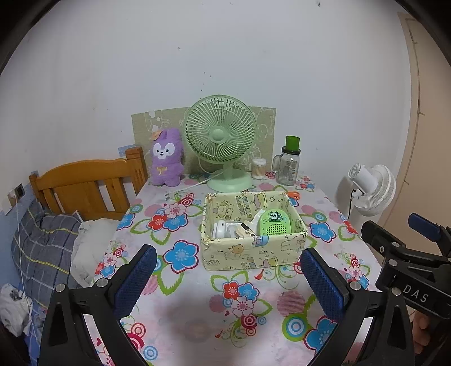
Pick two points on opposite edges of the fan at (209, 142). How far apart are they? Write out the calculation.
True size ≈ 20.1 cm
Edge pixels: (184, 140), (251, 146)
Apparent size = sqrt((251 - 184)^2 + (146 - 140)^2) = 67 px
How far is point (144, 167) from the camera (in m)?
0.676
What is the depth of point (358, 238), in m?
0.381
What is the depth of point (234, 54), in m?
0.492
